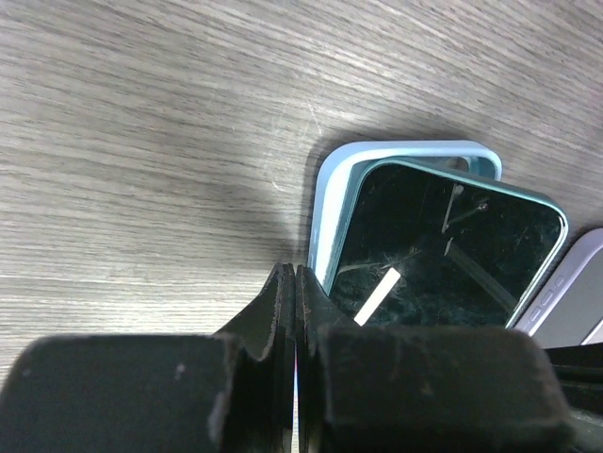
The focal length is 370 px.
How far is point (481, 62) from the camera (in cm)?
13.4
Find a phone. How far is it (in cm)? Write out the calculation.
Position in the image: (469, 243)
Edge pixels: (343, 228), (540, 280)
Apparent span = sqrt((540 - 343)^2 + (280 - 228)^2) = 204 px
True span: about 7.2 cm
Distance = focal length * true span / apparent span = 370 * 7.2 / 204 = 13.1 cm
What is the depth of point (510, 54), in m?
0.136
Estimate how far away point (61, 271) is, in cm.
12.3
